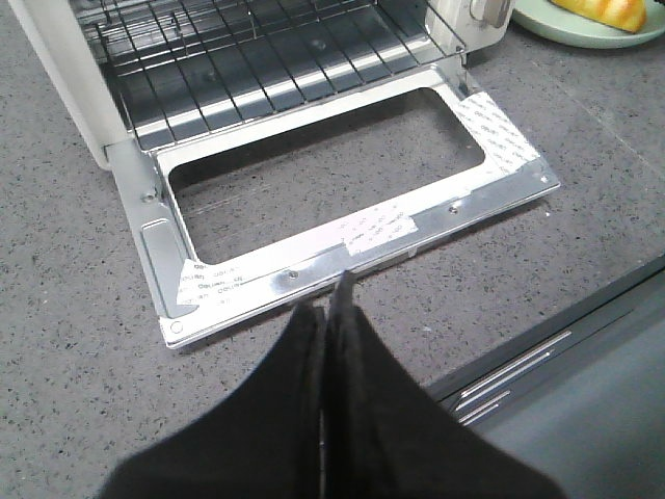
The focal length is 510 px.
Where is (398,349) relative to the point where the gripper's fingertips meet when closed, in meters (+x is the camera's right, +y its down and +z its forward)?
(0.042, 0.044, 0.212)

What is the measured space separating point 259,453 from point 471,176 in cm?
32.8

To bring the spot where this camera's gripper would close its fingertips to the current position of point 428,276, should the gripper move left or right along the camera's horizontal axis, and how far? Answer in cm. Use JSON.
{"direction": "right", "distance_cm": 6.7}

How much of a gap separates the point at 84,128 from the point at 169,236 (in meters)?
0.092

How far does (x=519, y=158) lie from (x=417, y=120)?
4.10 inches

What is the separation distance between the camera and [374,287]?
35.3 cm

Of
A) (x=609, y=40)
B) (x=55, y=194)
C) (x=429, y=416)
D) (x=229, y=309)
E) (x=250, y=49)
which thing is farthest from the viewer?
(x=609, y=40)

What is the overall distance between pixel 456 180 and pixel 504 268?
0.071 meters

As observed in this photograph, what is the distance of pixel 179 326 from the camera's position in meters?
0.299

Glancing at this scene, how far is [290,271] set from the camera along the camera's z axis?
32.1 cm

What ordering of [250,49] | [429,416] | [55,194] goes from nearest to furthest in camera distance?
[429,416], [55,194], [250,49]

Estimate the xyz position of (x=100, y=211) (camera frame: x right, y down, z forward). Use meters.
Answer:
(-0.175, -0.013, 0.387)

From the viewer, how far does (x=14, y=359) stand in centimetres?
32.4

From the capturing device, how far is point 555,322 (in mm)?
344

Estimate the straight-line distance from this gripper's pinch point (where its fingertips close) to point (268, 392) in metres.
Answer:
0.036

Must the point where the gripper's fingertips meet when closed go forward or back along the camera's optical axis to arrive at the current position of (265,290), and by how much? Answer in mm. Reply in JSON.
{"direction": "forward", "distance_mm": 197}

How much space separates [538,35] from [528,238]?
24.5 cm

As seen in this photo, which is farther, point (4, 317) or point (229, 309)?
point (4, 317)

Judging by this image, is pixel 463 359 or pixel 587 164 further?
pixel 587 164

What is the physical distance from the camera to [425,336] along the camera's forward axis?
0.333 m

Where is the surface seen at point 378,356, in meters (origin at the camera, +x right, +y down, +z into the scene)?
(0.009, 0.025, 0.099)

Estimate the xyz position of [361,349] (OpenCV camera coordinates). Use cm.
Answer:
(0.5, 2.4, 10.1)

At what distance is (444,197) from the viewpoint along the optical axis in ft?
1.164

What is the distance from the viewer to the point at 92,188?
1.308 ft

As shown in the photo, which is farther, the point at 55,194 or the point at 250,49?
the point at 250,49

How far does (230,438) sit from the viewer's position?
6.7 cm

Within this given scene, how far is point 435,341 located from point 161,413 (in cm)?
17.4
